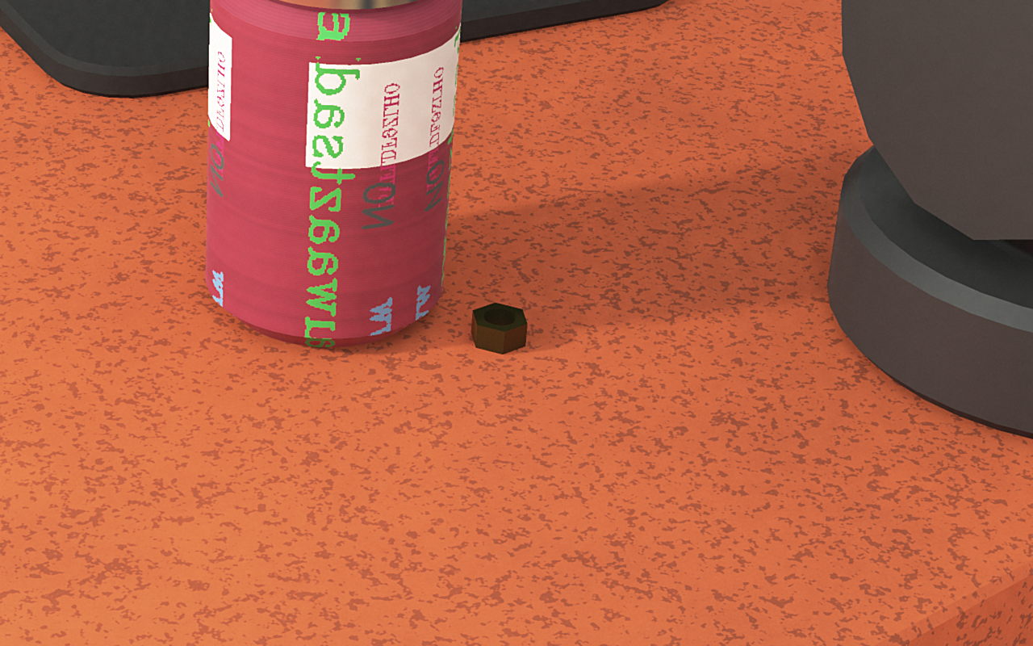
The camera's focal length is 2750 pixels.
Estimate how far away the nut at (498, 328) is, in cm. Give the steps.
Real size ~ 1.4 cm
Edges: (471, 326), (526, 330)
Size in the image = sqrt((526 - 471)**2 + (330 - 326)**2) = 55 px
Depth = focal length * real size / size in the image = 2750 * 1.4 / 55 = 70.0 cm
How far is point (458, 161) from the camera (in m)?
0.780
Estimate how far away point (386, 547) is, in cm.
61.2
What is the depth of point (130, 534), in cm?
60.9
